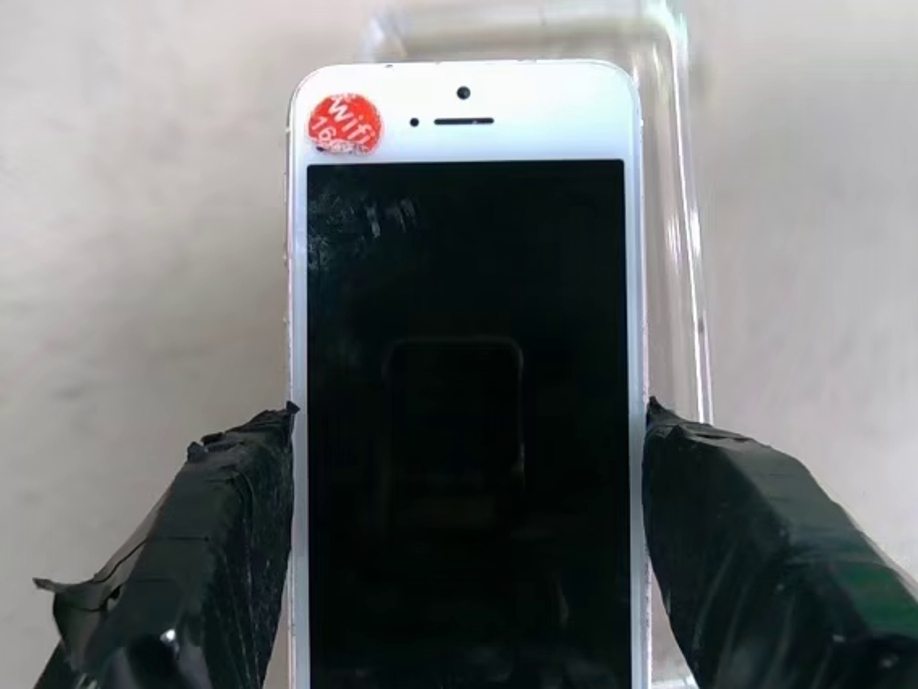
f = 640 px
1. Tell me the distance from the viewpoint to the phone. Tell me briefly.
9.3 centimeters.
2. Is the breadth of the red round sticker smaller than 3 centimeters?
yes
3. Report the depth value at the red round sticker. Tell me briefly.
9.6 centimeters.
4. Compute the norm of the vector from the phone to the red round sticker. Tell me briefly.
~5.1 centimeters
